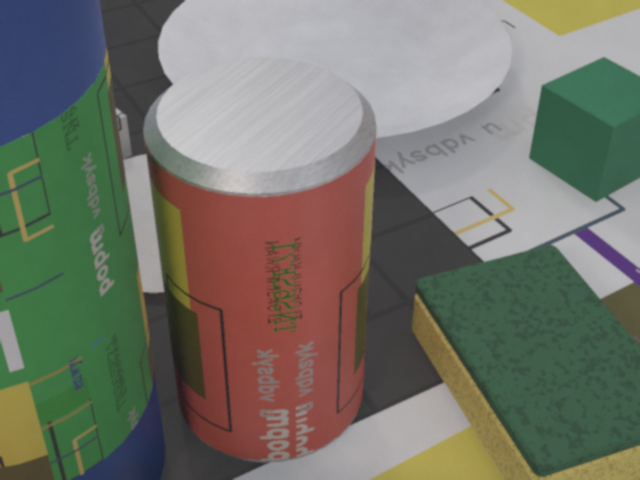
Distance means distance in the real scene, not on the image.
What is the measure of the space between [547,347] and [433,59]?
0.754 feet

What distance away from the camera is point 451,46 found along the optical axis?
0.534m

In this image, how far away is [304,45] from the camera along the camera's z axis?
0.544m

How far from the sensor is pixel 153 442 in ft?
1.054

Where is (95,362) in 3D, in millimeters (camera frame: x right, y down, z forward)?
(-60, 33, 271)

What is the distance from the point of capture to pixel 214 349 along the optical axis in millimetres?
306

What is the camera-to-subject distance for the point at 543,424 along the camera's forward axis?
0.320 m

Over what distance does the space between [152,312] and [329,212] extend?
0.470 ft

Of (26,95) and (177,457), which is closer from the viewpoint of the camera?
(26,95)

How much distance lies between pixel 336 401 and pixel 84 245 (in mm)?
116

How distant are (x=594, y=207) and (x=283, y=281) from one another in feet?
0.697

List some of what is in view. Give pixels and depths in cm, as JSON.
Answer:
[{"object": "can", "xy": [264, 251], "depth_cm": 27.5}]

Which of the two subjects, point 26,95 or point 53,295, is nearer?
point 26,95

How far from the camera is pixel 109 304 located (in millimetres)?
267

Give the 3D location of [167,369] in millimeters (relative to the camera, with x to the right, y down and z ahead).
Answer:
(-56, 48, 373)

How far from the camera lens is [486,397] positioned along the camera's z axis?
13.11 inches

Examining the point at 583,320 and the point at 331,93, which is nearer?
the point at 331,93

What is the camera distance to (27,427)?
0.266m
